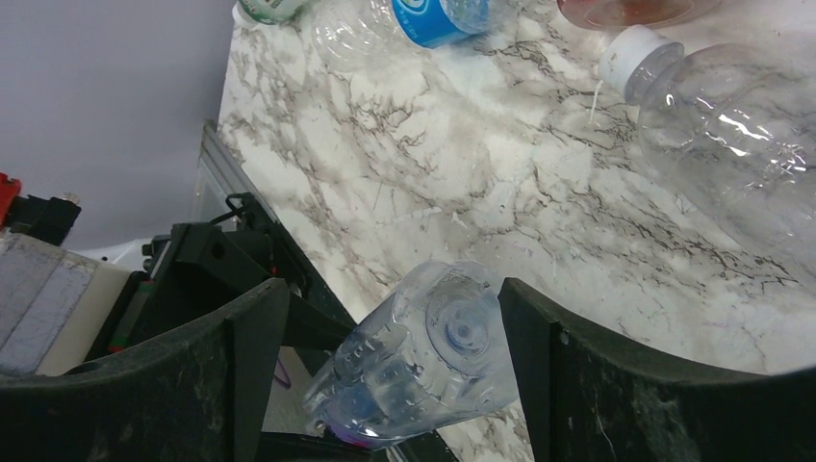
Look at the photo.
Prompt: Would a hand coming straight in from the left edge of the frame pass the bottle @ (726, 117)'s horizontal position before reaching the blue label @ (429, 28)'s? Format: JSON
Response: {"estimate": "no"}

Prompt: Taking error as where the robot ended minus where it should be, in image x increasing rightward: if it should be at the bottle @ (726, 117) but ended at the blue label @ (429, 28), is the error positive or negative? Format: JSON
Response: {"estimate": "negative"}

